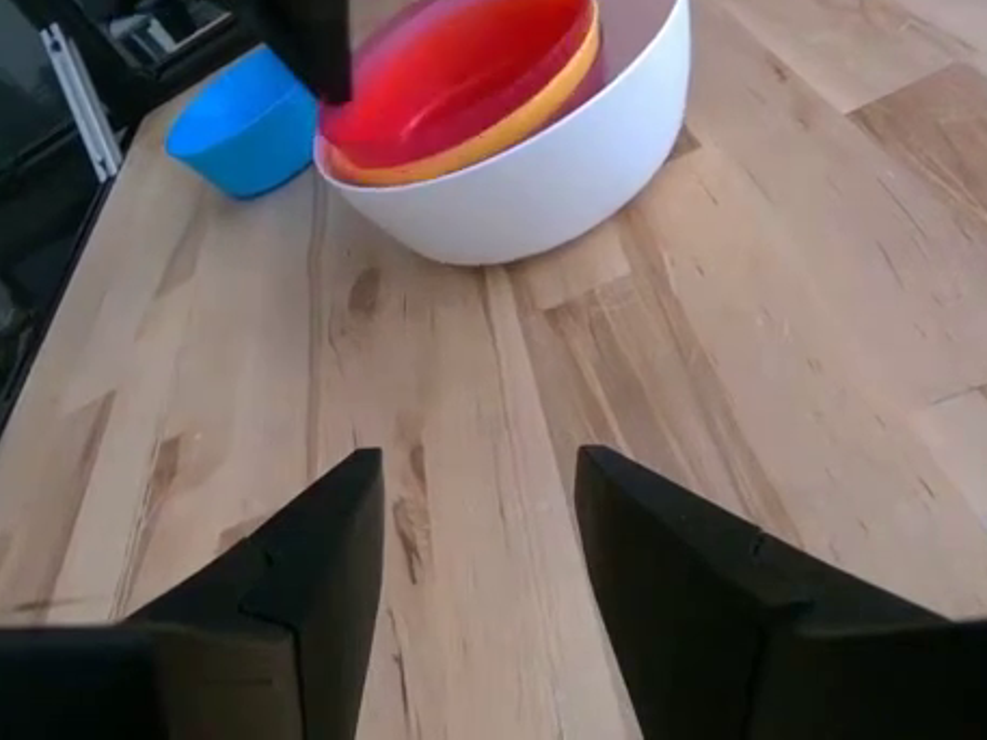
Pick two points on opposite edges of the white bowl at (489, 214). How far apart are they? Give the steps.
Real size ≈ 12.6 cm
Opposite edges: (379, 225), (690, 51)
Size in the image = √((690 − 379)² + (225 − 51)²) = 356 px
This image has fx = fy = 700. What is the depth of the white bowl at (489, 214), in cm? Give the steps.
Distance = focal length × real size ÷ size in the image = 700 × 12.6 ÷ 356 = 24.8 cm
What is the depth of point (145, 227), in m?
0.511
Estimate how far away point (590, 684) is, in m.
0.174
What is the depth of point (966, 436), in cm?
16.7
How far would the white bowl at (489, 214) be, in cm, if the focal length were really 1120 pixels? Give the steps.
Distance = focal length × real size ÷ size in the image = 1120 × 12.6 ÷ 356 = 39.6 cm
